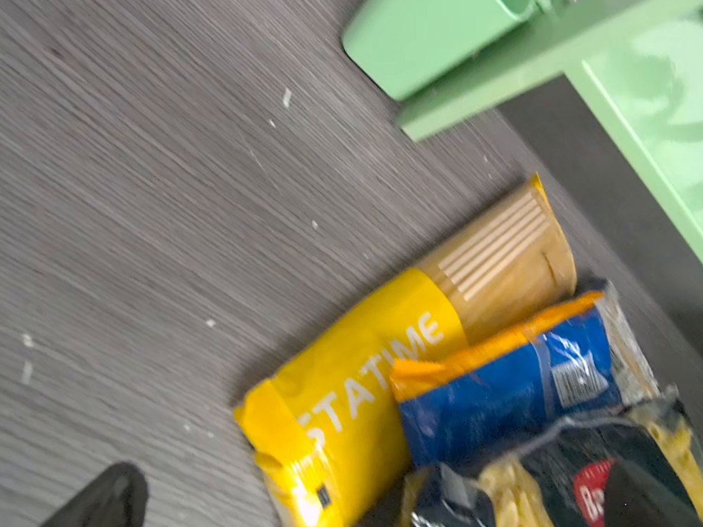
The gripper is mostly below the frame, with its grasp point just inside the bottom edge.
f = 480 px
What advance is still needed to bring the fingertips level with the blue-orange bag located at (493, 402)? Approximately 4.9 in
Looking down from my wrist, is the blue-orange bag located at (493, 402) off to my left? No
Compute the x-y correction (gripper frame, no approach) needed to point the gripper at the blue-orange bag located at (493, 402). Right 2.7 in and down 4.2 in
